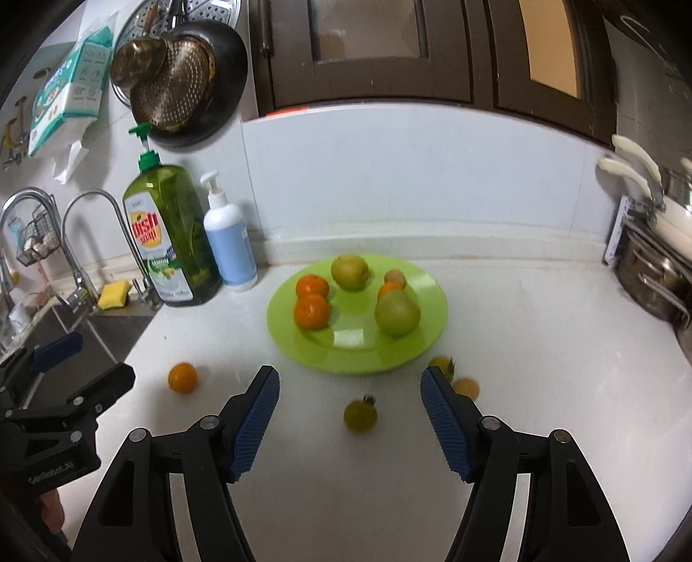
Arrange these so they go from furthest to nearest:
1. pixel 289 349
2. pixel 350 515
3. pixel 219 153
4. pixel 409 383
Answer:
pixel 219 153 → pixel 289 349 → pixel 409 383 → pixel 350 515

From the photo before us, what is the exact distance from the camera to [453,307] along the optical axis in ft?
1.099

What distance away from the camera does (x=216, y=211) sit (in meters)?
0.325

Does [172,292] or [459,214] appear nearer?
[172,292]

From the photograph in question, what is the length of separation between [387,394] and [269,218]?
0.332 meters

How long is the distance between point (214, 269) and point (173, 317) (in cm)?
10.5

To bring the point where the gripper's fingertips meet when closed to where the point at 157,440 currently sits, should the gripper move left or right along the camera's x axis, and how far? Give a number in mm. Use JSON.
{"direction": "left", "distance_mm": 65}

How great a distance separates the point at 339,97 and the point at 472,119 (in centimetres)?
21.4

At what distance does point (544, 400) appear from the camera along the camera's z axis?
20.6 centimetres

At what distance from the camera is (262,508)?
0.513 feet

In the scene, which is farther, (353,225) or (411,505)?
(353,225)

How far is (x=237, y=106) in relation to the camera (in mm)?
298

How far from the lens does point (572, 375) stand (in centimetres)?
22.0

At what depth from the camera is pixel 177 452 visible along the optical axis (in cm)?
6.0

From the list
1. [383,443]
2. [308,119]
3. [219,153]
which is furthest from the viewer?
[219,153]

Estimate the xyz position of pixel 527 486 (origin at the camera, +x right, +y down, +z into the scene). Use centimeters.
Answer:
(14.9, 15.9, 14.4)

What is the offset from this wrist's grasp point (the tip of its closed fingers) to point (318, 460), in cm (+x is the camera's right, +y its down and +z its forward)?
(-2.7, 10.0, 6.5)

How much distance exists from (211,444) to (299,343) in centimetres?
22.1

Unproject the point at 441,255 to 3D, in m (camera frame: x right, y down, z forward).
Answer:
(0.155, -0.071, 0.429)

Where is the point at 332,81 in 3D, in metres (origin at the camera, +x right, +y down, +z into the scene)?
(-0.028, -0.353, 0.329)

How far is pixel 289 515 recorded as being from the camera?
0.152m

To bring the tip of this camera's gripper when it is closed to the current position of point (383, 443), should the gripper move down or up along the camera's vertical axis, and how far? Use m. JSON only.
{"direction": "down", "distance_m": 0.088}

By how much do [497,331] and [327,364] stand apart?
20.8cm

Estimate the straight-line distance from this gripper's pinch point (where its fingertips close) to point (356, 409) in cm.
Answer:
9.6

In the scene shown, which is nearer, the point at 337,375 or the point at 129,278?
the point at 337,375

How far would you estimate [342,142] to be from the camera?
0.340m

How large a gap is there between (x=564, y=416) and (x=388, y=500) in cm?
19.4
